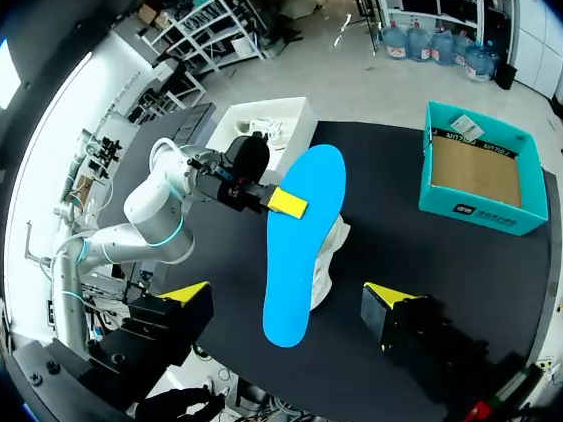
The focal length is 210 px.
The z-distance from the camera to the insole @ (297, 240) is 0.24 m.
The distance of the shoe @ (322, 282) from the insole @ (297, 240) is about 0.32 m.
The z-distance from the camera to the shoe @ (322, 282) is 0.50 m.
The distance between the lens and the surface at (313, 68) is 2.14 m.
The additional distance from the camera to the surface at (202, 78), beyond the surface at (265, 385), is 3.11 m.
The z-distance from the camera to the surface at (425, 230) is 0.48 m.
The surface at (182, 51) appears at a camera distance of 3.28 m.
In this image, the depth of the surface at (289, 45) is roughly 2.66 m.
